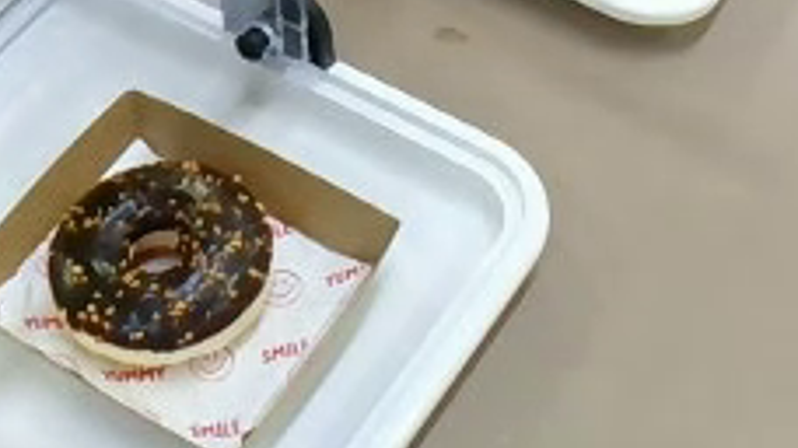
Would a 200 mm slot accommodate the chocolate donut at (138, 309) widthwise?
yes
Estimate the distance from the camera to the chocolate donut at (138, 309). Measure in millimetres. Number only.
505
